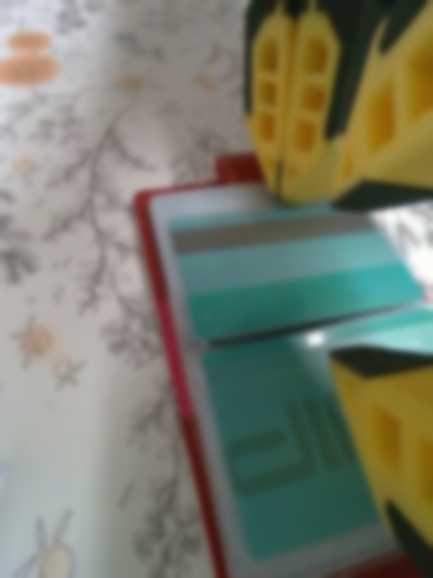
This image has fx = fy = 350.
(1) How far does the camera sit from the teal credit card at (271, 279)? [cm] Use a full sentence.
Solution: In camera coordinates, the teal credit card at (271, 279) has a depth of 12.6 centimetres.
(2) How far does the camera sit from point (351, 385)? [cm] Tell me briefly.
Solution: Judging by eye, point (351, 385) is 7.8 centimetres from the camera.
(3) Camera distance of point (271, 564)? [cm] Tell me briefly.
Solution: Measured from the camera, point (271, 564) is 8.1 centimetres away.
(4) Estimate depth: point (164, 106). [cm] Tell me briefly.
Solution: The range from the camera to point (164, 106) is 20.5 centimetres.
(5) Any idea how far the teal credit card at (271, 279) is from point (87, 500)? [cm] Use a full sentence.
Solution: The estimated distance from point (87, 500) to the teal credit card at (271, 279) is 8.8 centimetres.
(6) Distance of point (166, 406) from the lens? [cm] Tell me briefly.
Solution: Measured from the camera, point (166, 406) is 11.0 centimetres away.
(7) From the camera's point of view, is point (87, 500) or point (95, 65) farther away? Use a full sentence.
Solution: Comparing point (95, 65) with point (87, 500), the object at greater depth is point (95, 65).
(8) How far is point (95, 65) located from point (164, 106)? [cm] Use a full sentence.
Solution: Measured in 3D, the distance from point (95, 65) to point (164, 106) is 6.6 centimetres.
